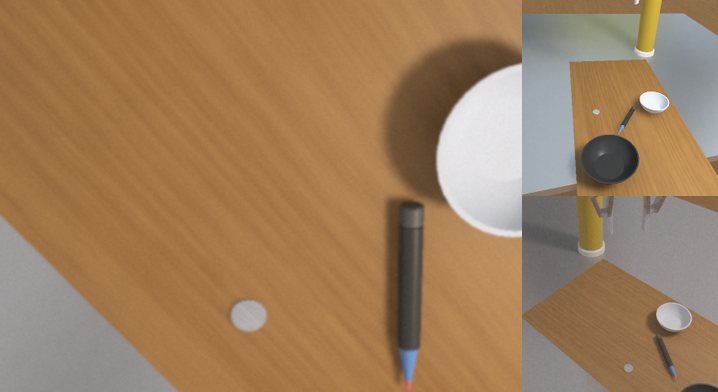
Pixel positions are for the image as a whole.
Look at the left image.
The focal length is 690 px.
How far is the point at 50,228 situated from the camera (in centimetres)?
39.1

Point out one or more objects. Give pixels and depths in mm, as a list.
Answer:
- coin (248, 314): 408 mm
- marker (409, 284): 388 mm

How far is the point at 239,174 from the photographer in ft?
1.250

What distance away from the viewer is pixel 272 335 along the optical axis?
1.360 feet

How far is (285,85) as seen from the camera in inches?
14.38

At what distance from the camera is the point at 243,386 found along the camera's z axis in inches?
16.79

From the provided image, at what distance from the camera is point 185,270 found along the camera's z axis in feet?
1.313

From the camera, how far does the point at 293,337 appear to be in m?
0.415

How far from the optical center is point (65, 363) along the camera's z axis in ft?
1.382
